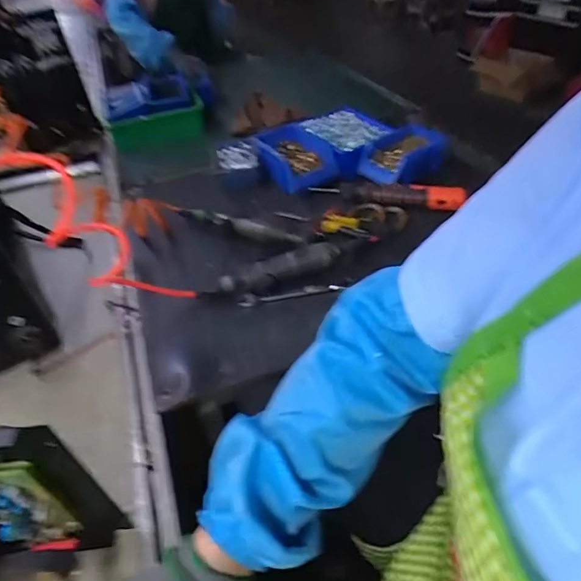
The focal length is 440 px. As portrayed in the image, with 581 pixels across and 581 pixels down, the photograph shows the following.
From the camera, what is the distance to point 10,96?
41.88 inches

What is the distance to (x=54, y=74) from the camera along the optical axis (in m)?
1.127

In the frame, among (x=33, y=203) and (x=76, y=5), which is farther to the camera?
(x=76, y=5)

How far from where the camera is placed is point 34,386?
62.2 centimetres

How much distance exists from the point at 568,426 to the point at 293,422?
0.186 m

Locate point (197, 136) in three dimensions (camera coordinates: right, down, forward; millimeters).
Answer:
(-253, -420, 1218)

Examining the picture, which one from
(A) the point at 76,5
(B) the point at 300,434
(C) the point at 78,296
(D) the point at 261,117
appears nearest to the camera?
(B) the point at 300,434

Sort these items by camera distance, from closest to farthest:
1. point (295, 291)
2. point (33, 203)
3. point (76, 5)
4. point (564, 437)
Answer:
point (564, 437) < point (295, 291) < point (33, 203) < point (76, 5)

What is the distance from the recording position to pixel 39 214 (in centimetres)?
106.3

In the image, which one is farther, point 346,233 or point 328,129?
point 328,129

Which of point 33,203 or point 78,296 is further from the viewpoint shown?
point 33,203

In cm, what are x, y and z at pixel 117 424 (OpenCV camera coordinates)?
(-22.0, 17.1, 57.0)

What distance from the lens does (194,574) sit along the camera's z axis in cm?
29.5

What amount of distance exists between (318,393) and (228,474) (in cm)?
8.5

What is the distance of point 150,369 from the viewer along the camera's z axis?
0.605 meters

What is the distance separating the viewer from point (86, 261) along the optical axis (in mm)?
857

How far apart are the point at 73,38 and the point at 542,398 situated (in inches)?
96.82

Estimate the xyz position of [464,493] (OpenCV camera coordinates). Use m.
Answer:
(0.093, 0.108, 0.234)

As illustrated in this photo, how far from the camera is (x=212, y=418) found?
59.9cm

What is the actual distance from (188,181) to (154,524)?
677 millimetres

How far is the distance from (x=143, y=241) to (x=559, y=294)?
29.12 inches

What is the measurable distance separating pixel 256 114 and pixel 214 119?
154 millimetres

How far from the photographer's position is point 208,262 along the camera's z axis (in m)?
0.780
